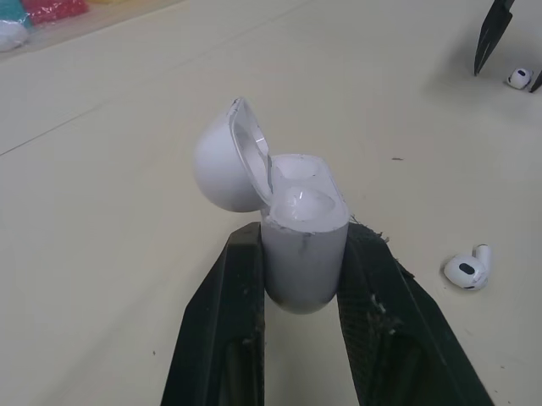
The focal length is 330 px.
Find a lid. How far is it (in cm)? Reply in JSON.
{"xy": [232, 160], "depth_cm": 7.5}
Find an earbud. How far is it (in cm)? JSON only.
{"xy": [467, 271], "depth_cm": 17.0}
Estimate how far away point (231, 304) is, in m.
0.063
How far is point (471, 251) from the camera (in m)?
0.181
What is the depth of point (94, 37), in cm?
39.9
